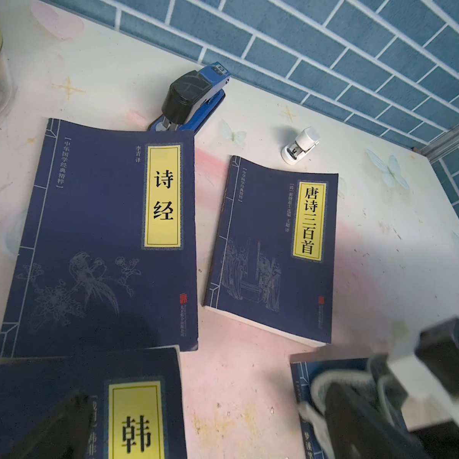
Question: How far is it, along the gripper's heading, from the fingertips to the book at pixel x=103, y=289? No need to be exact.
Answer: About 94 mm.

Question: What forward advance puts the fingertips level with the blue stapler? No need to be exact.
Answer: About 210 mm.

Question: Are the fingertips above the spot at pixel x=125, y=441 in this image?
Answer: Yes.

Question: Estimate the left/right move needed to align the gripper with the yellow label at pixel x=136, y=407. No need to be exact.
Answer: Left: 37 mm.

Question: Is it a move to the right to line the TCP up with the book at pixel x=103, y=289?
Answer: No.

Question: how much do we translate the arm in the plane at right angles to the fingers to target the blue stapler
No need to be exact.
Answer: Left: 13 mm; up: 94 mm.

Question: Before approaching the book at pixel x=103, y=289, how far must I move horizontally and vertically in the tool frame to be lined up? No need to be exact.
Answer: Left: 78 mm; down: 25 mm.

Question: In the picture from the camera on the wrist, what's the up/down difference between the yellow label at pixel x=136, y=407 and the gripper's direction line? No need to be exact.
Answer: Down: 42 mm.

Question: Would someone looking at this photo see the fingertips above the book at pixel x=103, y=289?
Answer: No.

